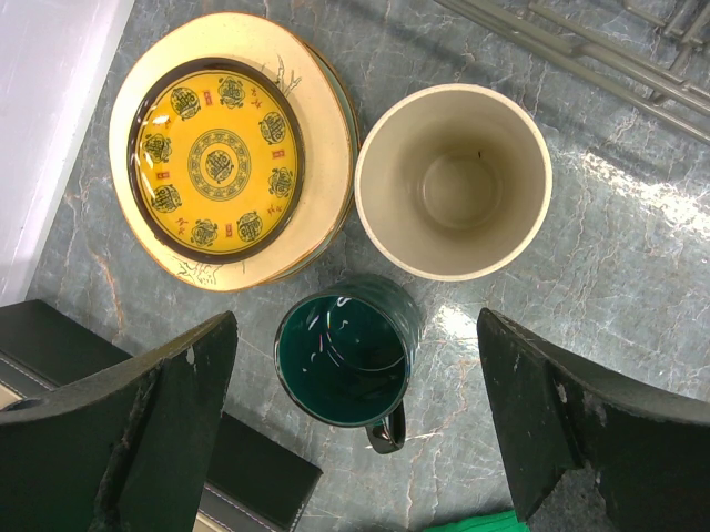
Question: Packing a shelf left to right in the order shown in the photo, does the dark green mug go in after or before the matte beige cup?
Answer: before

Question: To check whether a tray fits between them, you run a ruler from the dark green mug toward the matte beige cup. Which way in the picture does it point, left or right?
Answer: right

